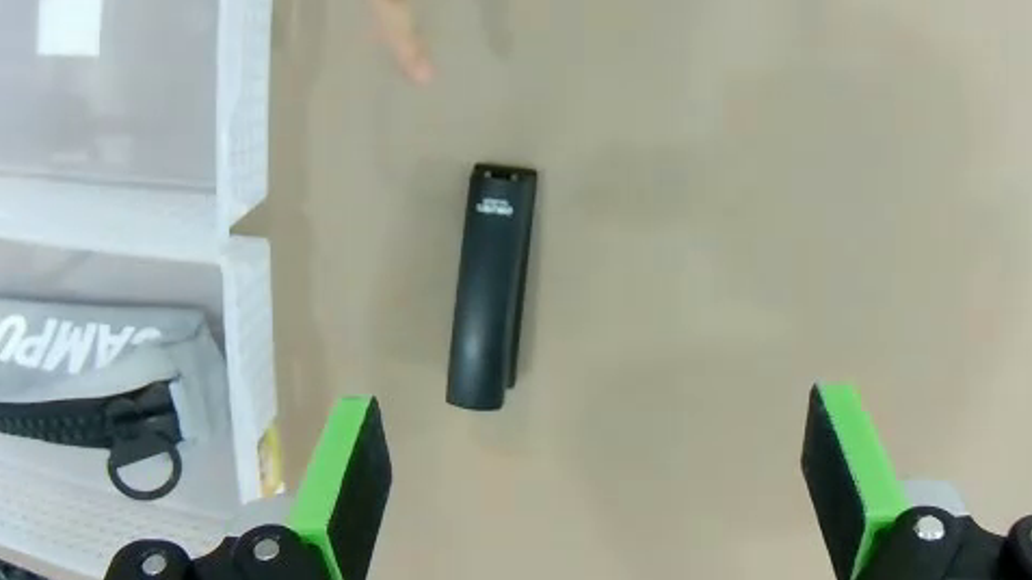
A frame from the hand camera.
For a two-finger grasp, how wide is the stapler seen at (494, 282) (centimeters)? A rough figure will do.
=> Probably around 3 cm.
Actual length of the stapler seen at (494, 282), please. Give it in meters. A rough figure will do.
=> Somewhere around 0.12 m.
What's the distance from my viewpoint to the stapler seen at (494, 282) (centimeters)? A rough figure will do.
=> It's roughly 36 cm from the lens.
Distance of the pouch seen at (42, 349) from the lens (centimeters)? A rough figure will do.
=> 37 cm.
